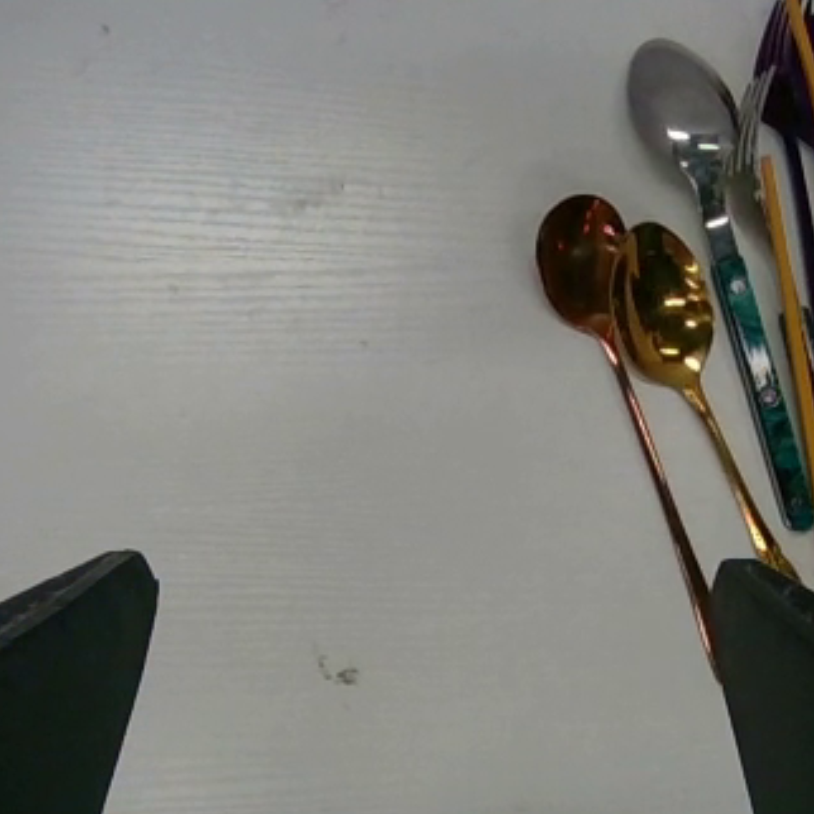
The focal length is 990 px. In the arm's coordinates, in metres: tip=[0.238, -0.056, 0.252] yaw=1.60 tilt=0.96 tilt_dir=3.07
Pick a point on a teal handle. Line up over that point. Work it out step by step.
Teal handle: pixel (759, 367)
Where the gripper would land: (366, 551)
Error right in the image ≈ 0.156 m
Error up in the image ≈ 0.074 m
Image right, in the arm's axes = (cos(yaw), sin(yaw)) = (cos(1.60), sin(1.60)) = (-0.029, 1.000)
Image up, in the arm's axes = (-sin(yaw), cos(yaw)) = (-1.000, -0.029)
Move = error right × image right + error up × image up = 0.156 × (-0.029, 1.000) + 0.074 × (-1.000, -0.029) = (-0.079, 0.154) m
Target = tip + move = (0.238, -0.056) + (-0.079, 0.154) = (0.159, 0.098) m
Length of the move = √((-0.079)² + 0.154²) = 0.173 m
Lined up already (within 0.02 m)? 0.173 ≥ 0.02, so no
